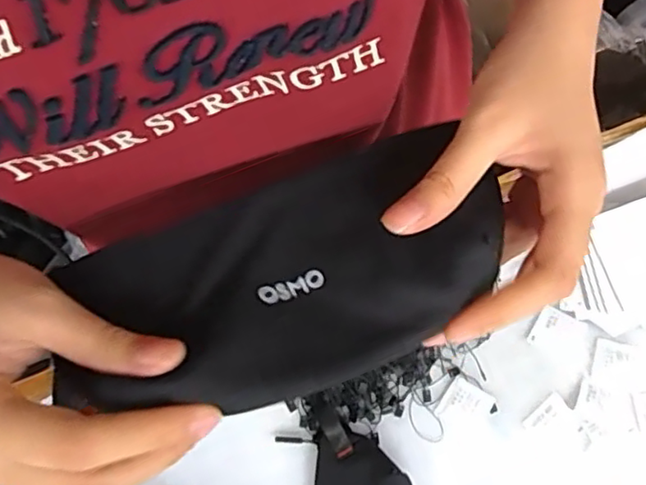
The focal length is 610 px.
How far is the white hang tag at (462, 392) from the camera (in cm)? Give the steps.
Edges: (436, 407), (496, 407)
Actual size ≈ 5.3 cm
Size in pixels = 496 − 436 = 60 px
Depth = focal length × actual size ÷ size in pixels = 610 × 5.3 ÷ 60 = 53.9 cm
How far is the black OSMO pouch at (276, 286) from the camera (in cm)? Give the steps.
Edges: (54, 379), (504, 208)
Actual size ≈ 18.9 cm
Size in pixels = √((504 − 54)² + (379 − 208)²) = 481 px
Depth = focal length × actual size ÷ size in pixels = 610 × 18.9 ÷ 481 = 24.0 cm
